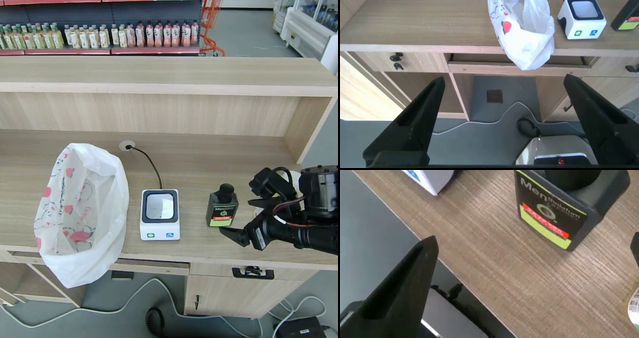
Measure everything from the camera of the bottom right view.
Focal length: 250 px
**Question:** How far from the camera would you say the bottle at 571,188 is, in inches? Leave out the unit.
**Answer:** 4.8

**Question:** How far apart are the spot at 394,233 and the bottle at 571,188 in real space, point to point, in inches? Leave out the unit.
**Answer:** 41.0

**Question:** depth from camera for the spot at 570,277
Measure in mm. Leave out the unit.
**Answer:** 207

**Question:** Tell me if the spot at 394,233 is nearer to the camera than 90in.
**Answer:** Yep.

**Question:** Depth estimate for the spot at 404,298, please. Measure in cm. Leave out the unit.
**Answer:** 8.5

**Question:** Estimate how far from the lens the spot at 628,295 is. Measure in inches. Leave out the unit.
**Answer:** 7.7

